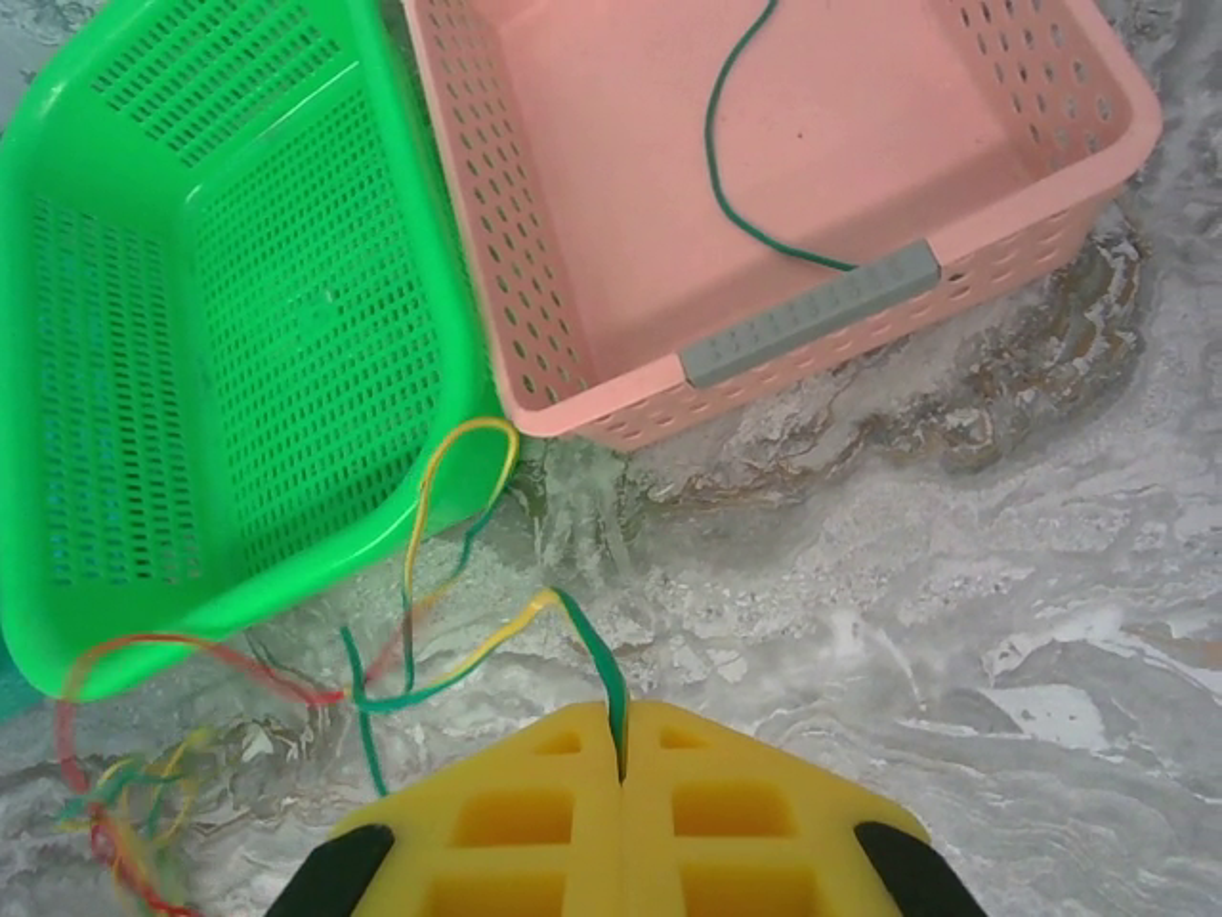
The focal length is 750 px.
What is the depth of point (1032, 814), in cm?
24.1
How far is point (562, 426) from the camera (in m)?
0.249
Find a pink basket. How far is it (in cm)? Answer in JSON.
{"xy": [940, 144], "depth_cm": 30.1}
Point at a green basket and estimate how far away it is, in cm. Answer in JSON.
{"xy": [243, 354], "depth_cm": 44.4}
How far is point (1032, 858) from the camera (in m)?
0.239
